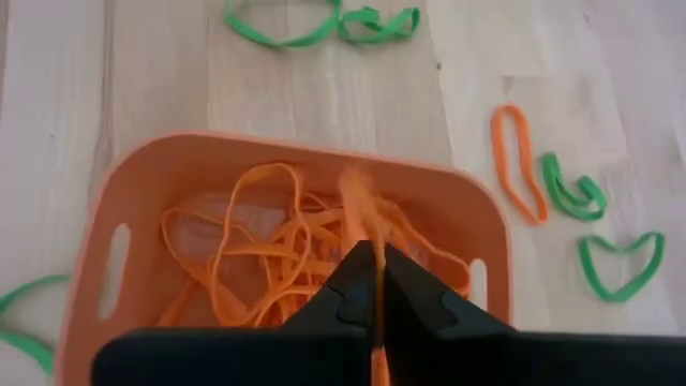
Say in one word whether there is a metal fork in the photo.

No

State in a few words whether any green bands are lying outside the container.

Yes, several are

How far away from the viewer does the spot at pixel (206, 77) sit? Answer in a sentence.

From the viewpoint of this photo, the spot at pixel (206, 77) is 7 in away.

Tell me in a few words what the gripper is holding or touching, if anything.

an orange elastic band

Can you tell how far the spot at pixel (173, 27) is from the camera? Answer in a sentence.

The spot at pixel (173, 27) lies at roughly 8 in from the camera.

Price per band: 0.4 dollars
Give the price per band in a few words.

0.4 dollars

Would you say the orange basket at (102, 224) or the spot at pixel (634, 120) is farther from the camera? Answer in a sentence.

Of the orange basket at (102, 224) and the spot at pixel (634, 120), the more distant from the viewpoint is the spot at pixel (634, 120).

